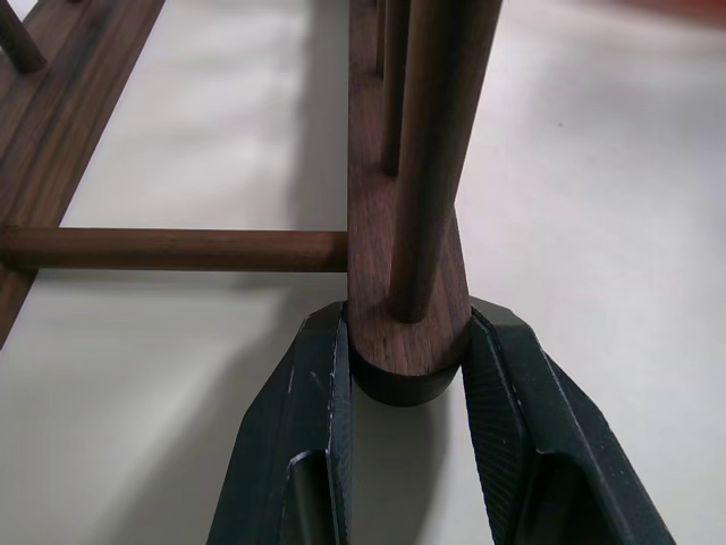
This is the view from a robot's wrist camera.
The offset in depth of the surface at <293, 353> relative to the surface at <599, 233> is -6.1cm.
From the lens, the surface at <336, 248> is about 10.4cm away.
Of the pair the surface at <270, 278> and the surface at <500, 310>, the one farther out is the surface at <270, 278>.
